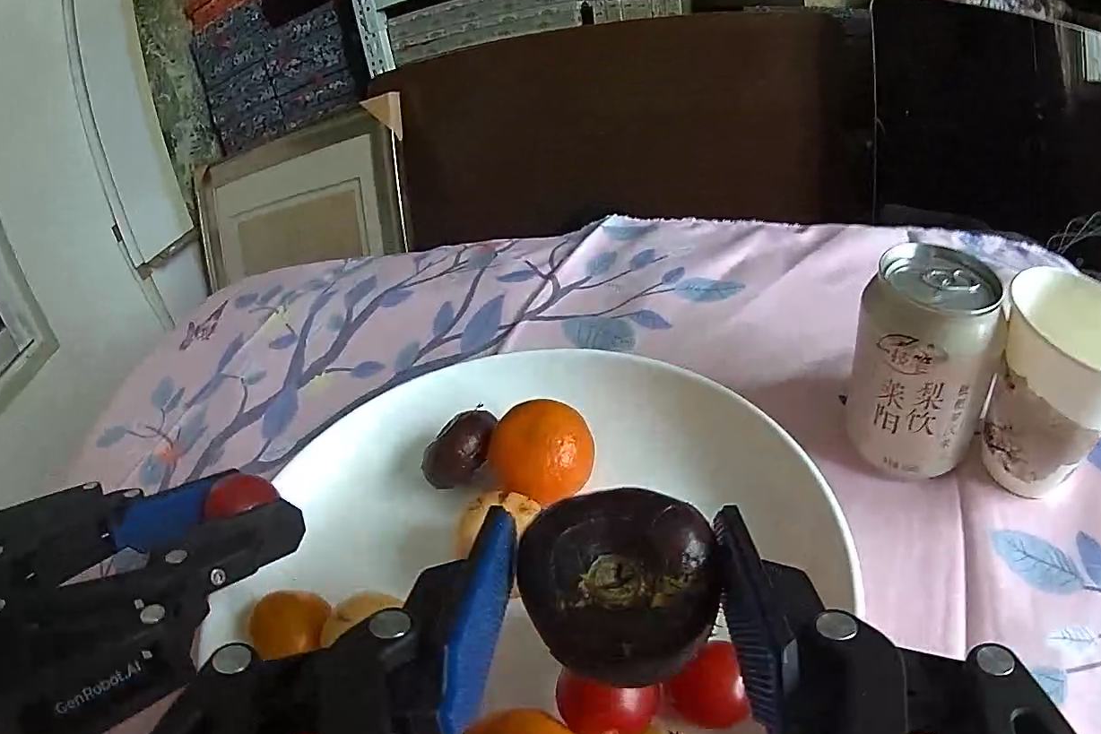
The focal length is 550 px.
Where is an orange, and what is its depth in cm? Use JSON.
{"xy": [540, 448], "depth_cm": 21.7}
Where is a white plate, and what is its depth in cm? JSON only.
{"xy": [669, 432], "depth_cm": 24.5}
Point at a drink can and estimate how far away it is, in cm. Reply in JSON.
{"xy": [933, 323], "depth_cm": 17.8}
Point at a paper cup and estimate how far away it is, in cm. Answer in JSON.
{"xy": [1048, 379], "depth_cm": 16.2}
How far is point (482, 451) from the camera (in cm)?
23.4
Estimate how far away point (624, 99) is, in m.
0.87
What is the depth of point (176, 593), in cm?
9.7
